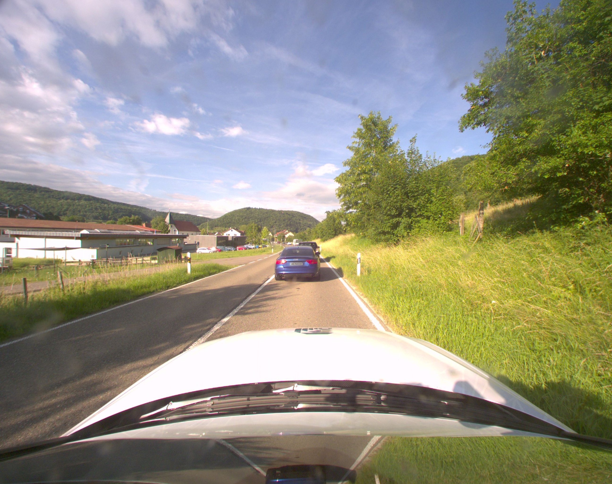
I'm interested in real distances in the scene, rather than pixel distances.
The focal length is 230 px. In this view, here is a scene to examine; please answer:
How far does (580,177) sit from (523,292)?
391 centimetres

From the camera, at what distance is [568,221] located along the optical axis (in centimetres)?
664

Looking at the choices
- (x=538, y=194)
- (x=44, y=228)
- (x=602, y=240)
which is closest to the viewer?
(x=602, y=240)

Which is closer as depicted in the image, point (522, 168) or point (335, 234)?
point (522, 168)

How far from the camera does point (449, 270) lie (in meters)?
6.00

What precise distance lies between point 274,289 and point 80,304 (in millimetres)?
4742

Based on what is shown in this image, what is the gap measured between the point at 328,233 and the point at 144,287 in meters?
52.1

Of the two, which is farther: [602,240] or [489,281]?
[602,240]

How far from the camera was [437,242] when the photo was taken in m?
11.0

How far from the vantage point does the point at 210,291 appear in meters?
7.11

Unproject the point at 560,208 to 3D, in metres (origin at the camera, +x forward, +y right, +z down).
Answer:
(6.49, 7.09, -0.89)

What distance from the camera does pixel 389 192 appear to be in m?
16.7

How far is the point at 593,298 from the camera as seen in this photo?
365 centimetres

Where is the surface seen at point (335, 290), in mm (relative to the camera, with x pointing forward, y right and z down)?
(7276, 789, 1559)

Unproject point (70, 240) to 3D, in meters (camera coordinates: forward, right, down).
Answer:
(42.05, -43.94, 0.03)

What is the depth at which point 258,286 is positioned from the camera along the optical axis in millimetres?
8024

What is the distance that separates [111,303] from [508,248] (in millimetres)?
10650

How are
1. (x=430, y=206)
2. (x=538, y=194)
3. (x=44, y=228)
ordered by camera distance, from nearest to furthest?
(x=538, y=194) < (x=430, y=206) < (x=44, y=228)

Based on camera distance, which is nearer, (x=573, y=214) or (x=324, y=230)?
(x=573, y=214)

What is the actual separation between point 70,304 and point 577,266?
412 inches

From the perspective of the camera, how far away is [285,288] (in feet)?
25.7

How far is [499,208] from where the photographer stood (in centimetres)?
1591

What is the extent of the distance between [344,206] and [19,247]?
199ft
